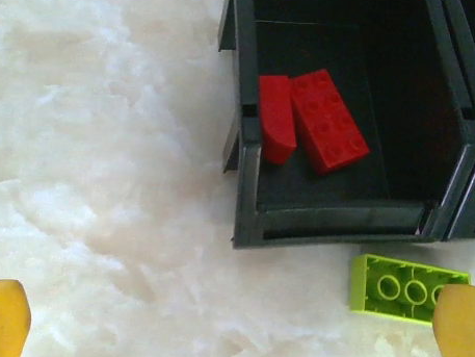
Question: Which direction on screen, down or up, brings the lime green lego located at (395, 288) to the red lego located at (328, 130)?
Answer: Up

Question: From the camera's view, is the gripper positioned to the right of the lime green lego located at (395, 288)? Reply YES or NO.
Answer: NO

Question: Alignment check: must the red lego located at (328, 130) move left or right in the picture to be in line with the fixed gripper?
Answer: Left

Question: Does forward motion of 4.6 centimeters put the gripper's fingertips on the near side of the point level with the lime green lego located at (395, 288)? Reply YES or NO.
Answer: YES

